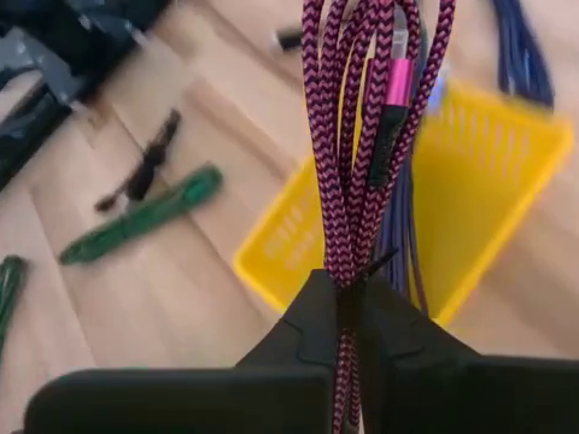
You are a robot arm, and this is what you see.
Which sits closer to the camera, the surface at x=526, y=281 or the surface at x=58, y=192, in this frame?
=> Going with the surface at x=526, y=281.
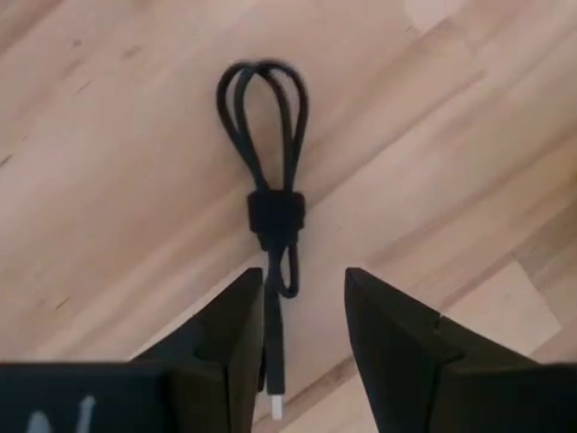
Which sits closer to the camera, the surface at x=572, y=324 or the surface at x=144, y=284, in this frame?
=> Going with the surface at x=144, y=284.
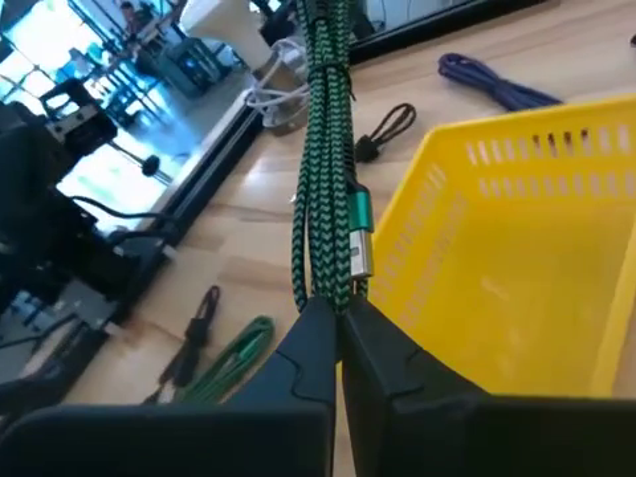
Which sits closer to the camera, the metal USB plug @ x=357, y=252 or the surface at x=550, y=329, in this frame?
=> Going with the metal USB plug @ x=357, y=252.
